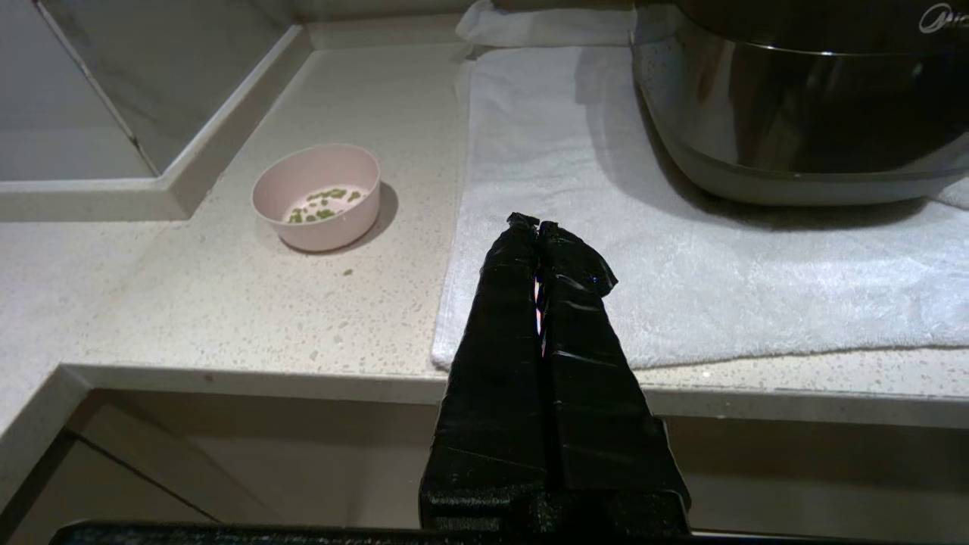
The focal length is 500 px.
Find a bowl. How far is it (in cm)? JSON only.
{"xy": [318, 190], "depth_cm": 51.5}
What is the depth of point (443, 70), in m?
0.695
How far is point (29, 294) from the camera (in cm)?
46.0
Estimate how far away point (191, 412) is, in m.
0.487
